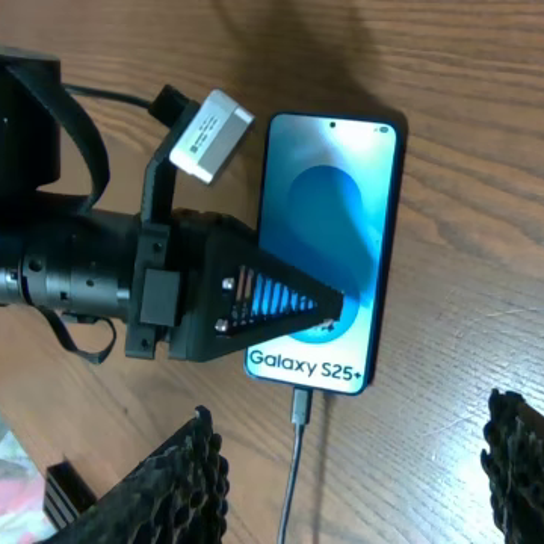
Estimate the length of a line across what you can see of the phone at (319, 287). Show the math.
Physical size ≈ 15.9 cm
Edge pixels: (309, 387), (338, 115)
Size in the image = √((338 − 309)² + (387 − 115)²) = 274 px
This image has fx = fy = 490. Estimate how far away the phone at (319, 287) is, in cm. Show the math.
Distance from the camera = focal length × physical size ÷ size in the image = 490 × 15.9 ÷ 274 = 28.4 cm
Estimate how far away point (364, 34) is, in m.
0.28
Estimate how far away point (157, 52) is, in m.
0.41
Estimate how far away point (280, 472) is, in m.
0.34
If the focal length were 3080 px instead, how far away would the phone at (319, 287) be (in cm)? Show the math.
Distance from the camera = focal length × physical size ÷ size in the image = 3080 × 15.9 ÷ 274 = 178.7 cm
